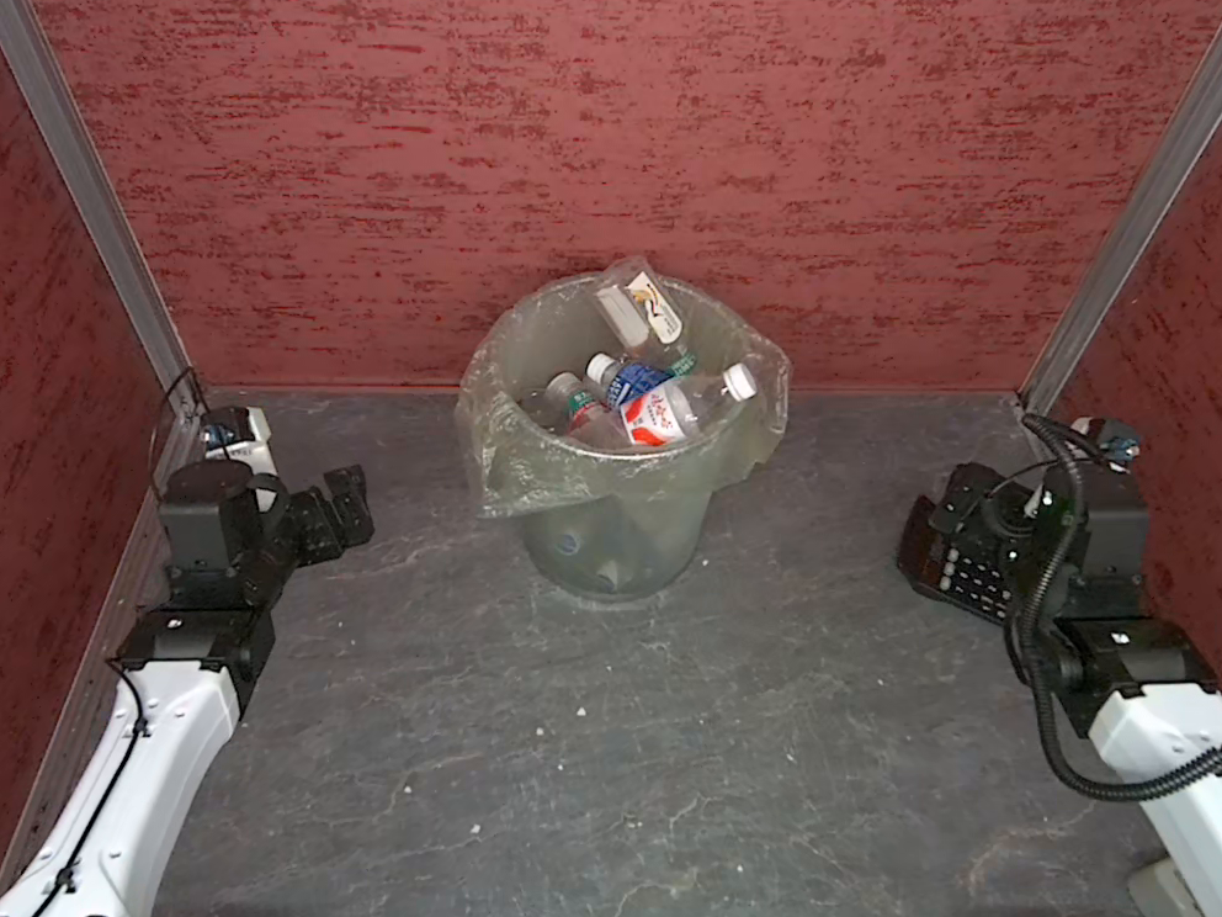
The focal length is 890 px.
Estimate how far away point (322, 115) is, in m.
0.96
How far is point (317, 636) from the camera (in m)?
1.00
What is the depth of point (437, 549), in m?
1.08
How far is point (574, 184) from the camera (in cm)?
100.9
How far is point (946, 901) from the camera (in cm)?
82.9
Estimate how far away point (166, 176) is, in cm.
102.4
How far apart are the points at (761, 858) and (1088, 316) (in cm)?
80.7
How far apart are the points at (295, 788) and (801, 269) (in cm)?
83.1
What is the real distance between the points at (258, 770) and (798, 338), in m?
0.84
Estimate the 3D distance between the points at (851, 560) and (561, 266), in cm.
50.2
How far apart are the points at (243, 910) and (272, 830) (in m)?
0.07
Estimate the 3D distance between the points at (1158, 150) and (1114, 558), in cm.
63.1
